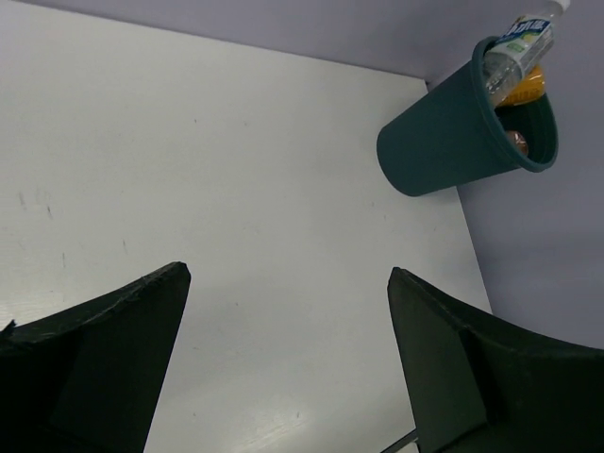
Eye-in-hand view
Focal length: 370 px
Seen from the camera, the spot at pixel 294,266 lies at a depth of 56.8cm.
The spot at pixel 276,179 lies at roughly 58.6cm from the camera.
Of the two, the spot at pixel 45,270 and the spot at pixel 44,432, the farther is the spot at pixel 45,270.
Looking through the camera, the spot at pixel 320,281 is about 58.7cm away.
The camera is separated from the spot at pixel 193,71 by 54.8cm.
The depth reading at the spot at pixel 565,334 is 76.6cm.
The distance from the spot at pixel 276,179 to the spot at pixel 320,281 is 17.5cm.
